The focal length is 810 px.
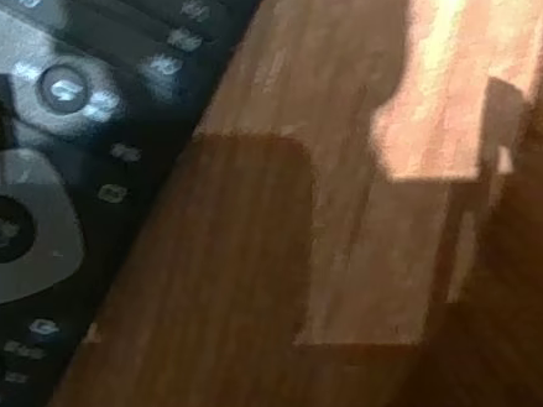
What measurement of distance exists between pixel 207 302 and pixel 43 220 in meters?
0.04

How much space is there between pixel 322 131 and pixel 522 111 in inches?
1.68

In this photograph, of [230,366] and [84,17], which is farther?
[230,366]

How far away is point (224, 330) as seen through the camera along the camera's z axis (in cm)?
18.4

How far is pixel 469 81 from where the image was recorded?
169 mm

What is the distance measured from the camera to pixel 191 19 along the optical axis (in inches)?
5.91

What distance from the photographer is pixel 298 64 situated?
0.538ft

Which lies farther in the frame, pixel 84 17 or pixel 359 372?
pixel 359 372

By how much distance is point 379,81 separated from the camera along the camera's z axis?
16.7cm

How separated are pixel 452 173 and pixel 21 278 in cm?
9.3

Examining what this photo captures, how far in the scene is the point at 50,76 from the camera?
0.491 feet

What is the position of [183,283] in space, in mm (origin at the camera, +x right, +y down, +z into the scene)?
(-20, 18, 179)

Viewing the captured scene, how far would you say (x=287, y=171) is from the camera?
172 mm

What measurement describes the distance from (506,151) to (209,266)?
69mm

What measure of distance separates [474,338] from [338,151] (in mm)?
48

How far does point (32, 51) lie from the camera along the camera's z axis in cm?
14.8

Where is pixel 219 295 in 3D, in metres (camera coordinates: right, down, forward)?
(-0.012, 0.020, 0.181)

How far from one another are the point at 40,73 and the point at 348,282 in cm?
8.1

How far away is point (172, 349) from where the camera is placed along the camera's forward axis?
0.608 ft

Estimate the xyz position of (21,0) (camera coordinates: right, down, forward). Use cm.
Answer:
(-4.6, -3.8, 14.5)
